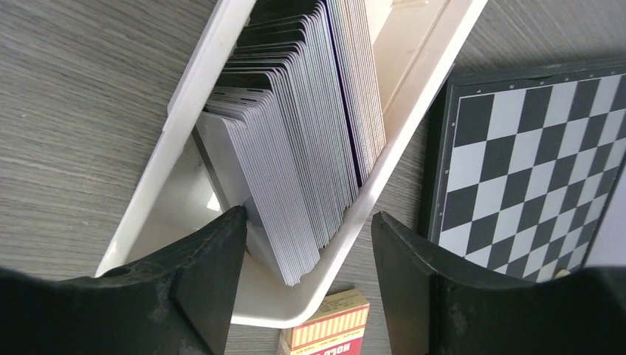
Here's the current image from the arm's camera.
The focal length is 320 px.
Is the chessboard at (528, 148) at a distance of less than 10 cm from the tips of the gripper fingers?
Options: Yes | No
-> No
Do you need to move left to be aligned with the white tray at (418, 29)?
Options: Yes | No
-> No
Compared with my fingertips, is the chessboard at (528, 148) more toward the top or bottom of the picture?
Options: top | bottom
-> top
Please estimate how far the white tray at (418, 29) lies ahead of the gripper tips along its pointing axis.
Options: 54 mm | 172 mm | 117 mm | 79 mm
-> 79 mm
